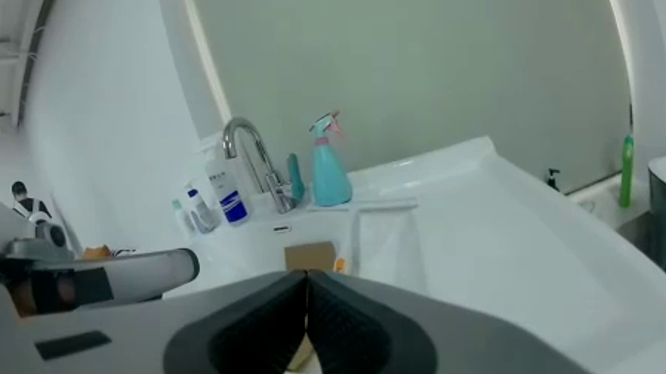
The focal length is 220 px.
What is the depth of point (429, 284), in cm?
21.2
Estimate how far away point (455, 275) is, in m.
0.205
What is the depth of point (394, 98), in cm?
65.4
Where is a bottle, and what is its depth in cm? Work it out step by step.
Position in the image: (329, 178)
Endpoints: (318, 119), (334, 205)
Span in the image = √((334 − 318)² + (205 − 119)²) = 87 px
True span ≈ 19.4 cm
Depth = focal length × true span ÷ span in the image = 220 × 19.4 ÷ 87 = 49.1 cm
